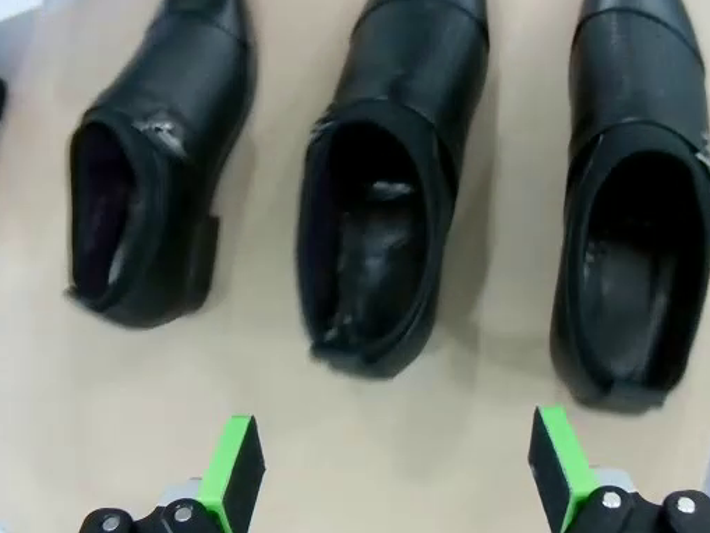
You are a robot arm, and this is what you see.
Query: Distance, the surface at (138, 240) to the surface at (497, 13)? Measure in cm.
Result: approximately 25.9 cm
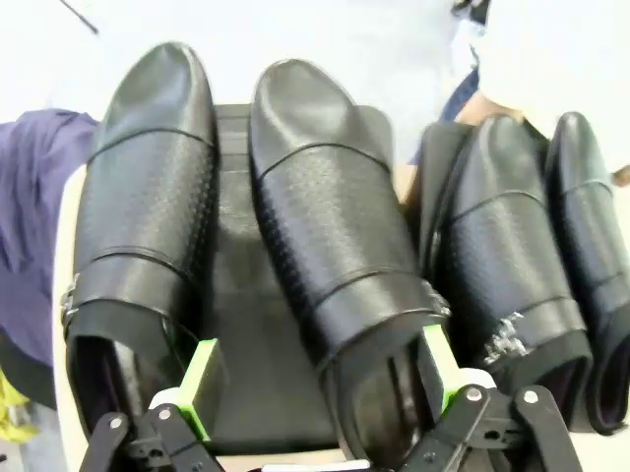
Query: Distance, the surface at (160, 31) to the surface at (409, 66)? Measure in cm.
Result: approximately 107.4 cm
